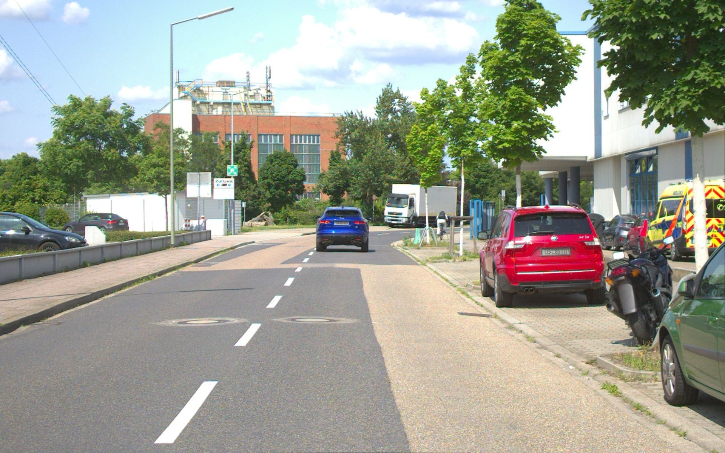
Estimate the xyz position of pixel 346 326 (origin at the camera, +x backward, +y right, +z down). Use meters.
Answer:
(-17.81, -0.19, 1.43)

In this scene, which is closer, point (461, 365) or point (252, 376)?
point (252, 376)

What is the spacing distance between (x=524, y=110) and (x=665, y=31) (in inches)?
535

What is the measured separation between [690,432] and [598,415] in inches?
40.9

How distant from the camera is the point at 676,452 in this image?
8.69 meters

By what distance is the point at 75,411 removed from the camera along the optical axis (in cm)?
1005

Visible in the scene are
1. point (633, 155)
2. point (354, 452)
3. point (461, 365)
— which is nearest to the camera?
point (354, 452)

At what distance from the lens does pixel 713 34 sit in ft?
39.1

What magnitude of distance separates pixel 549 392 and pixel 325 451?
3.71m

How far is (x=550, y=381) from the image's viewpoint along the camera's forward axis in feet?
40.3

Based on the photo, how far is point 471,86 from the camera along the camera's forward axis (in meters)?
39.7

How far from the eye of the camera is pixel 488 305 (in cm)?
2289

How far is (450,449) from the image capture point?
27.8 ft

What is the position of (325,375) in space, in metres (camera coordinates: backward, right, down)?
(-12.21, -0.33, 1.44)

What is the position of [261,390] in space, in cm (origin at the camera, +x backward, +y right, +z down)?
(-1118, -85, 145)

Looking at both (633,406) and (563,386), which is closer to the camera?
(633,406)

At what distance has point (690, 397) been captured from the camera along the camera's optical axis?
32.9 ft

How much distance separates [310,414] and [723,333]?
3091 millimetres

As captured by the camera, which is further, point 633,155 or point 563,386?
point 633,155

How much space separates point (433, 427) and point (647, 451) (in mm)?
1577

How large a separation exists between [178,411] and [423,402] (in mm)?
2026

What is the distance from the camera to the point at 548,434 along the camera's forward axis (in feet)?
29.8

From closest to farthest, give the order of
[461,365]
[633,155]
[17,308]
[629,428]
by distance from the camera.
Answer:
[629,428]
[461,365]
[17,308]
[633,155]
